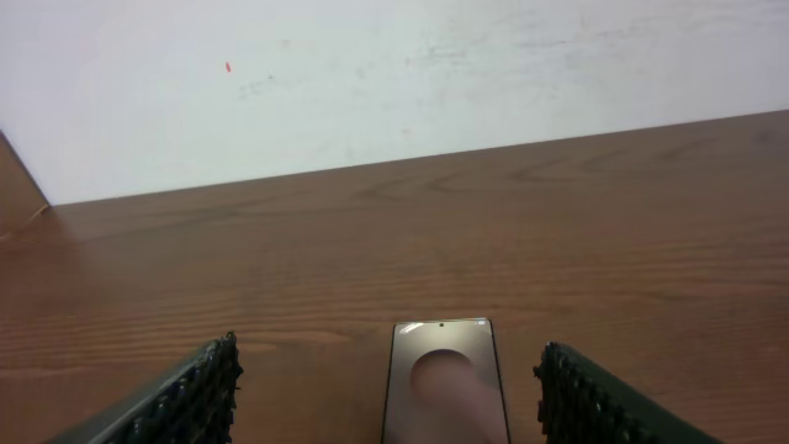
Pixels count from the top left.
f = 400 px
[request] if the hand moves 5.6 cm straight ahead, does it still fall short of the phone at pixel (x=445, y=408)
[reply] Yes
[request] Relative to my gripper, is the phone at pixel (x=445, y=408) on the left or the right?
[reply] Right
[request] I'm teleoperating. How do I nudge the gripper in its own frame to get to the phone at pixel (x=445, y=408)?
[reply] Right: 3.2 cm, then down: 15.2 cm, then forward: 11.0 cm
